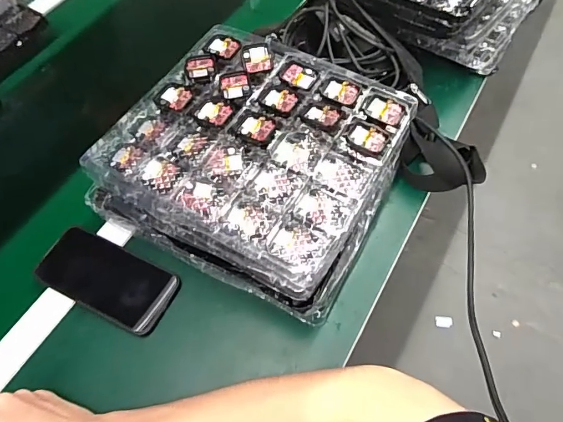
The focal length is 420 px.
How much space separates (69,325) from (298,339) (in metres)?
0.256

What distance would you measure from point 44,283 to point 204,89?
0.297 m

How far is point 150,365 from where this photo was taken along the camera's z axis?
451 millimetres

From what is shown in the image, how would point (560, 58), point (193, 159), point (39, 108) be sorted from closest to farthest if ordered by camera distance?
point (193, 159), point (39, 108), point (560, 58)

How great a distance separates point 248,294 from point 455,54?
454 millimetres

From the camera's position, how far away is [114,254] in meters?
0.509

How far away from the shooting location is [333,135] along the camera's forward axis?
47.0 cm

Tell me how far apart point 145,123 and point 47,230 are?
0.191 metres

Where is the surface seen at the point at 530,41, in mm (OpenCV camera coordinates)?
(999, -677, 1747)

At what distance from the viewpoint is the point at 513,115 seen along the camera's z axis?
1.545 metres

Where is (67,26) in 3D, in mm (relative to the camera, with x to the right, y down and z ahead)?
(-385, -331, 774)

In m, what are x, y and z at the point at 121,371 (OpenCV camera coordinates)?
(-0.171, 0.171, 0.443)

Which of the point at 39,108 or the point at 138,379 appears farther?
the point at 39,108

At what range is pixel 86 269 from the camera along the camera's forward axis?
499mm

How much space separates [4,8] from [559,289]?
148.9cm

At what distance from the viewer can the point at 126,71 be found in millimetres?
1521

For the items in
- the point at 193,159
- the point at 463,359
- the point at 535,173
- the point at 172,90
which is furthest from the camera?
the point at 535,173

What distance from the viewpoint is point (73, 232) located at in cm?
51.9

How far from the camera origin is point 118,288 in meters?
0.489

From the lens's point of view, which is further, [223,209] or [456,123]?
[456,123]

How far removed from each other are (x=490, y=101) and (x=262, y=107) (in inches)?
56.50

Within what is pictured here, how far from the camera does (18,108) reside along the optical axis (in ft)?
2.540
